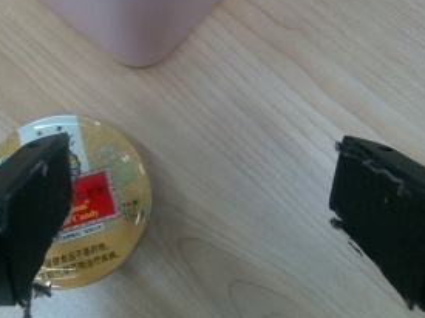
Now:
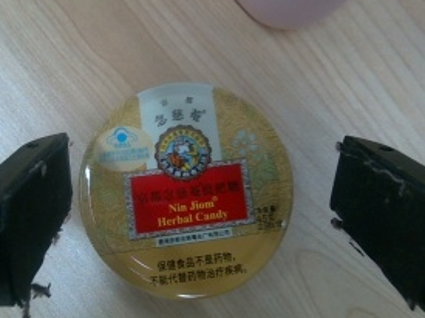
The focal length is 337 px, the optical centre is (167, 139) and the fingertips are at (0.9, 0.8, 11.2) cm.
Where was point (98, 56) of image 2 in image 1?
out of view
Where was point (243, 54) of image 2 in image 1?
[114, 90]
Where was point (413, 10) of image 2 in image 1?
[243, 38]
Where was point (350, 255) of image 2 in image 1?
[225, 237]
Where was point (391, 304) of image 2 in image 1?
[265, 272]
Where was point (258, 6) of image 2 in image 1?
[114, 52]
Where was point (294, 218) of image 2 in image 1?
[159, 208]
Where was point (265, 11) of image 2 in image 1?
[120, 55]
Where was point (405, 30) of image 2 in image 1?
[239, 53]
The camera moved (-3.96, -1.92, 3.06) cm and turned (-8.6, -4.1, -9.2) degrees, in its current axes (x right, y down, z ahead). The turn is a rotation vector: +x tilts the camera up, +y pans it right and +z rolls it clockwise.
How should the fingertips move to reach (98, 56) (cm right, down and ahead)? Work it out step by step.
Match in image 1: out of view, so can't triangulate
Depth by eye ≈ 13.5 cm
Right of the camera = (x - centre x) · depth / focal length = (98 - 167) · 13.5 / 337 = -2.8 cm
Down from the camera = (y - centre y) · depth / focal length = (56 - 139) · 13.5 / 337 = -3.3 cm
Offset = (right, down, depth) - fingertips = (-2.8, -3.3, 13.5) - (0.9, 0.8, 11.2) = (-3.7, -4.1, 2.3) cm
Between the fingers? no
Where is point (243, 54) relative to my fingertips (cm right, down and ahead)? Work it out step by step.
Match in image 1: (114, 90)
Lens distortion: small
Corrected for the turn = (114, 90) rotated by (8.6, 4.1, 9.2) degrees = (150, 31)
Disparity in x = 150 - 243 = -93 px
Pixels from centre = 150 - 167 = -17 px
Depth = (focal length · move right - pixels from centre · move ahead) / disparity = (337 · (-3.96) - (-17) · 3.06) / (-93) = (-1334.52 - (-52.02)) / (-93) = -1282.5 / (-93) = 13.8 cm
Right of the camera = (x - centre x) · depth / focal length = (243 - 167) · 13.8 / 337 = 3.1 cm
Down from the camera = (y - centre y) · depth / focal length = (54 - 139) · 13.8 / 337 = -3.5 cm
Offset = (right, down, depth) - fingertips = (3.1, -3.5, 13.8) - (0.9, 0.8, 11.2) = (2.2, -4.3, 2.6) cm
Between the fingers? no
